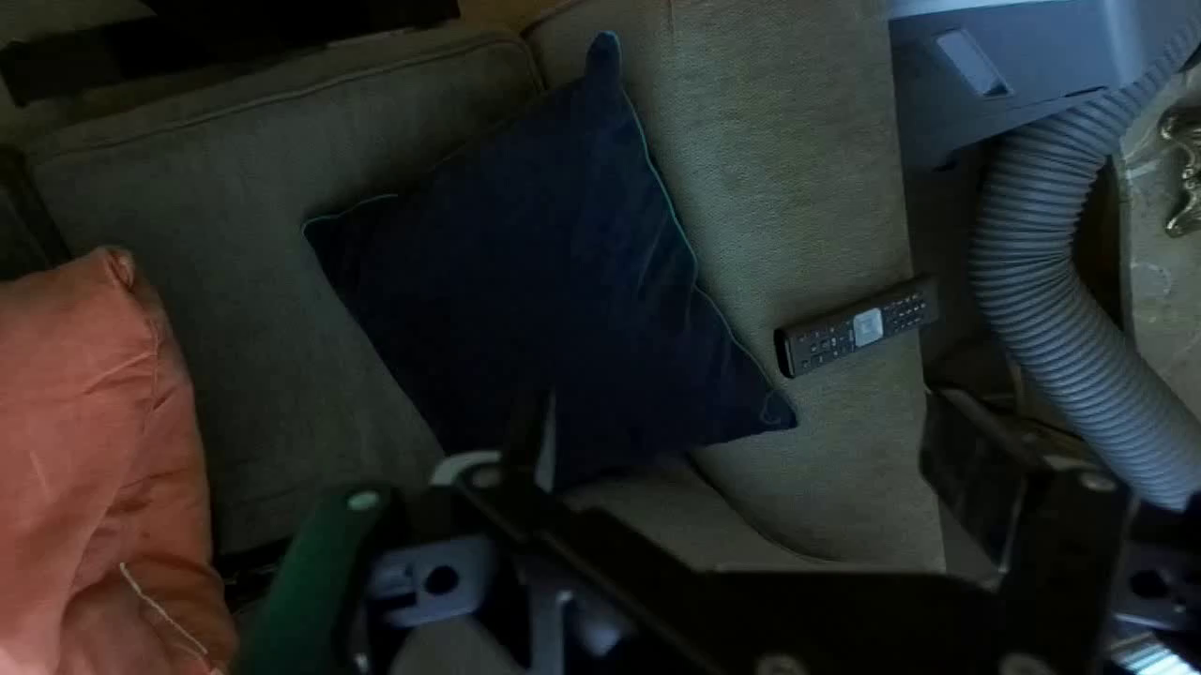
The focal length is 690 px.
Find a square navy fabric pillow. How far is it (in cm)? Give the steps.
Location: (510, 275)
Edge pixels: (467, 149), (618, 467)
Size in the image = √((618 − 467)² + (467 − 149)²) = 352 px
Physical size ≈ 35.5 cm
Distance = focal length × physical size ÷ size in the image = 690 × 35.5 ÷ 352 = 69.6 cm
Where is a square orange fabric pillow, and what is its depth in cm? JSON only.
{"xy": [110, 582], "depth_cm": 55.5}
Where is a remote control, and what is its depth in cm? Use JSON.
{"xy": [831, 336], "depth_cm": 67.9}
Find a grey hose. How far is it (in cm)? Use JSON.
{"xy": [1070, 348], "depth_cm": 92.1}
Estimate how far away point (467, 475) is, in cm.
11.5
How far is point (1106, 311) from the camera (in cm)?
98.9
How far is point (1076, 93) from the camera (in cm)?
76.1
